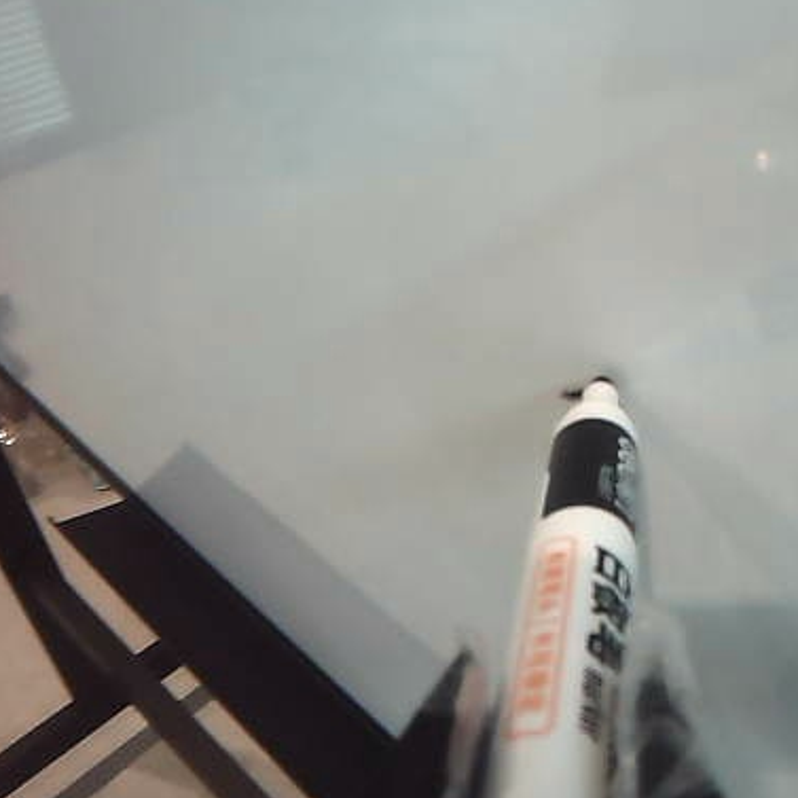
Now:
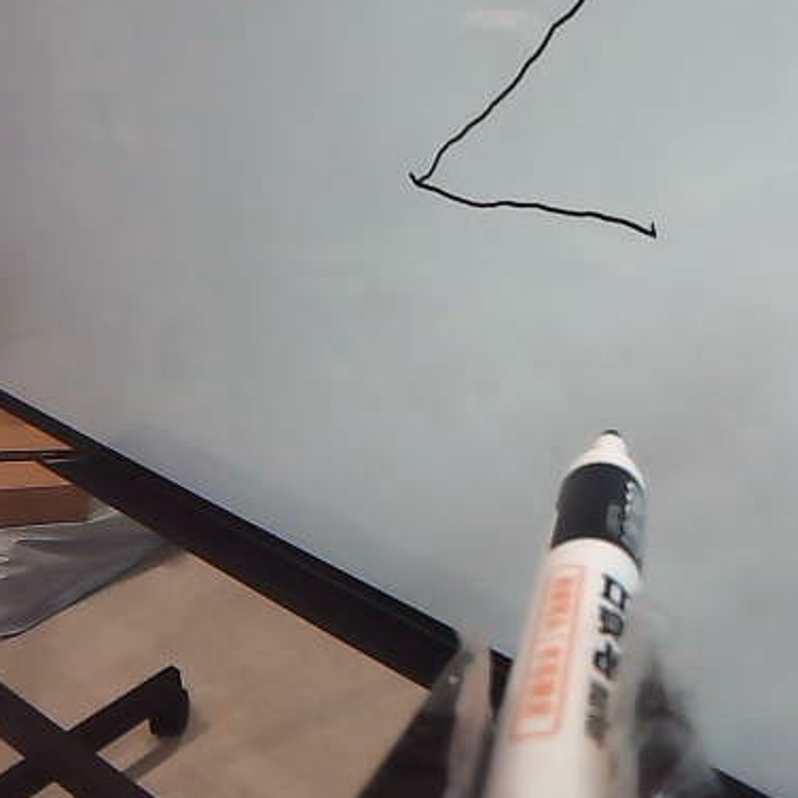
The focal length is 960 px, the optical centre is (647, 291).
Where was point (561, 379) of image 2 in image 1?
out of view
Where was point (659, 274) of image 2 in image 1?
out of view
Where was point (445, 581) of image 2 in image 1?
out of view
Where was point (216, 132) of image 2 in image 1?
[190, 176]
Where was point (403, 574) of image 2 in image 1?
out of view
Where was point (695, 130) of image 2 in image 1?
out of view
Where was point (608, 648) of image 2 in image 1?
on the gripper
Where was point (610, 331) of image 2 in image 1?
out of view
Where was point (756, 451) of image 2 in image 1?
out of view
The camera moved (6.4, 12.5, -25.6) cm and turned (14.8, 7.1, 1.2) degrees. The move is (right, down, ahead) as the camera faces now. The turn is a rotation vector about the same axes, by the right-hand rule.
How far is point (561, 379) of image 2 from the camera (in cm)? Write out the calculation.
In image 1: out of view, so can't triangulate
Depth ≈ 42.7 cm
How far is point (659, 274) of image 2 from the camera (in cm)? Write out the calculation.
In image 1: out of view, so can't triangulate
Depth ≈ 38.5 cm
